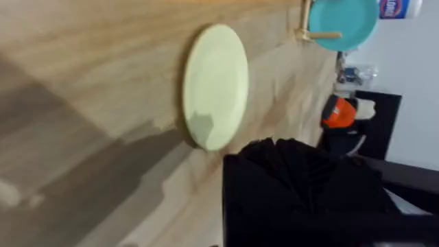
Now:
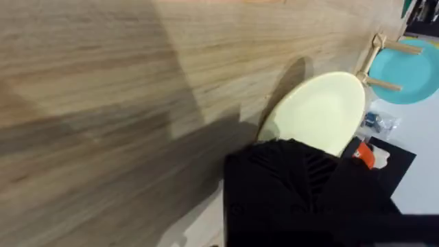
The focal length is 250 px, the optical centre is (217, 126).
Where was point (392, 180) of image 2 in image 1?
[385, 125]
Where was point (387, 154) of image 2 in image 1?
[372, 103]
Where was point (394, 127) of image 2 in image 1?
[374, 75]
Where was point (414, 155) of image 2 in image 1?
[399, 96]
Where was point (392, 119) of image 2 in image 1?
[369, 68]
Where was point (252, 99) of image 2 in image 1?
[142, 80]
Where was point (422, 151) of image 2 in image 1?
[406, 90]
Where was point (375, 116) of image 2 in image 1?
[353, 69]
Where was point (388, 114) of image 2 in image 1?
[364, 64]
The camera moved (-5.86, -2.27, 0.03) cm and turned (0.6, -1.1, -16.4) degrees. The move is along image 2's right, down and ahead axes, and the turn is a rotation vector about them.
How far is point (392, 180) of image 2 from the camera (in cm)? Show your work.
Match in image 1: (385, 125)
Lens distortion: small
With the camera's turn undone = (385, 125) rotated by (-0.6, 1.1, 16.4) degrees = (385, 176)
Parallax in x = 385 - 392 = -7 px, too small to triangulate
Estimated depth: about 195.0 cm
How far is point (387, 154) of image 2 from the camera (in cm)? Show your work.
Match in image 1: (372, 103)
Lens distortion: small
With the camera's turn undone = (372, 103) rotated by (-0.6, 1.1, 16.4) degrees = (378, 151)
Parallax in x = 378 - 387 = -9 px, too small to triangulate
Estimated depth: about 157.3 cm
